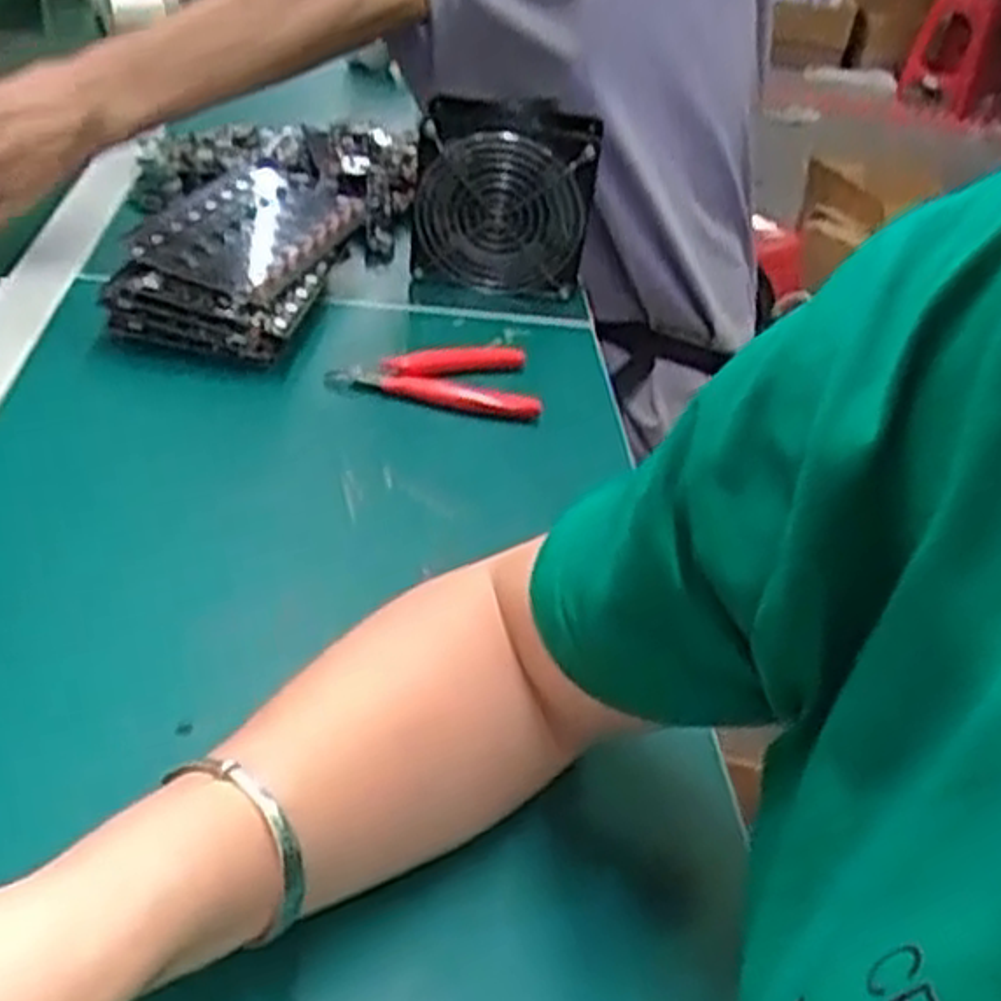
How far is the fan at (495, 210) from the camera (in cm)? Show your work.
Edges: (506, 103), (507, 296)
True size across the view ≈ 13.1 cm
Apparent size = √((507 − 506)² + (296 − 103)²) = 193 px
Focal length ≈ 1210 px
Depth = focal length × true size / apparent size = 1210 × 13.1 / 193 = 82.1 cm
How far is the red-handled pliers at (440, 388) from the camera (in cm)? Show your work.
Edges: (328, 376), (541, 404)
True size across the view ≈ 12.8 cm
Apparent size = √((541 − 328)² + (404 − 376)²) = 215 px
Depth = focal length × true size / apparent size = 1210 × 12.8 / 215 = 72.0 cm
